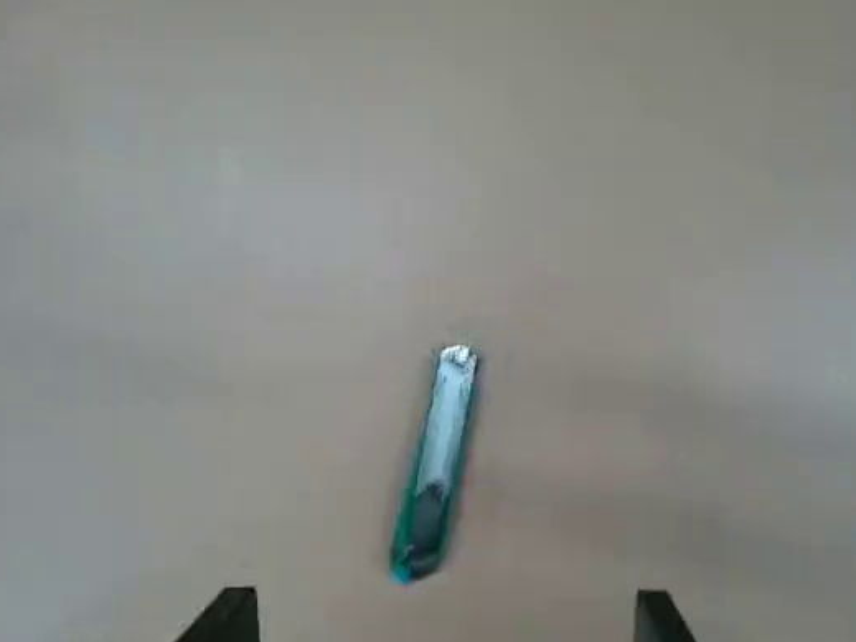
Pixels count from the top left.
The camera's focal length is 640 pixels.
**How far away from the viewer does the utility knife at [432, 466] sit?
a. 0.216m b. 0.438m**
b.

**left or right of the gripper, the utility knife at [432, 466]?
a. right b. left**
b.

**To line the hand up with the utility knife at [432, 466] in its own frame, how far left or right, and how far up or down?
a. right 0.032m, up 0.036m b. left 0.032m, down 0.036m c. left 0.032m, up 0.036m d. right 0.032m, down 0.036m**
b.

